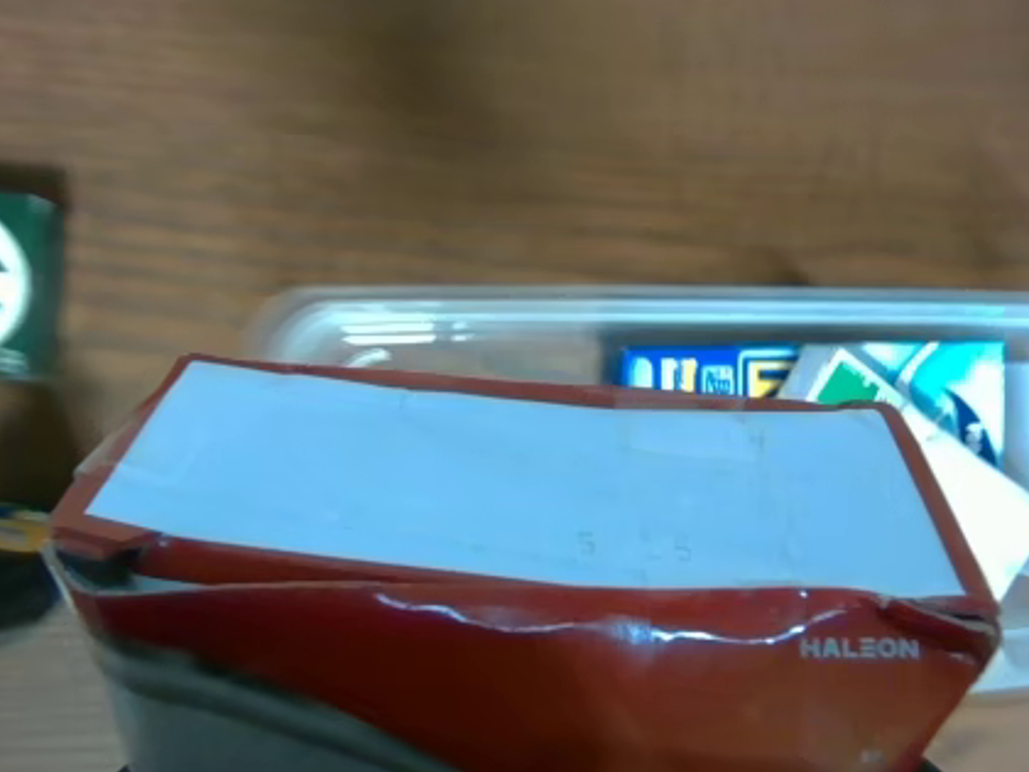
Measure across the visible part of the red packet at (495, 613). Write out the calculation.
True span ~ 6.7 cm
Edge pixels: (67, 583), (993, 650)
Span in the image = sqrt((993 - 67)**2 + (650 - 583)**2) = 928 px
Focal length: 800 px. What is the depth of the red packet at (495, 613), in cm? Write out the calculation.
Depth = focal length * true span / span in the image = 800 * 6.7 / 928 = 5.8 cm
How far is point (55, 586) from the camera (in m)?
0.256
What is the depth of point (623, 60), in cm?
32.9
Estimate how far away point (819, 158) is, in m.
0.348
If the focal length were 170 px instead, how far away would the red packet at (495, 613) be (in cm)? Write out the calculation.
Depth = focal length * true span / span in the image = 170 * 6.7 / 928 = 1.2 cm
